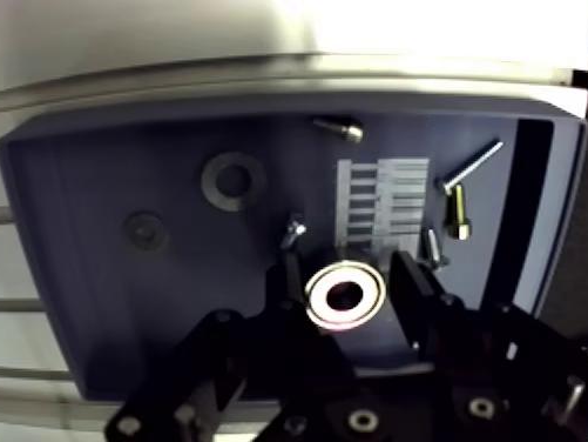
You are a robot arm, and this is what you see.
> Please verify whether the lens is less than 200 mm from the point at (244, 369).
Yes
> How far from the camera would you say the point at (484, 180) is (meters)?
0.172
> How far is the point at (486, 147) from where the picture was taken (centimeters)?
16.4
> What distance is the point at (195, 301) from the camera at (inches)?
7.3
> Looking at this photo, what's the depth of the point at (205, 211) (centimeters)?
16.8
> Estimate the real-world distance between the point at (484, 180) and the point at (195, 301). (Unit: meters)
0.130
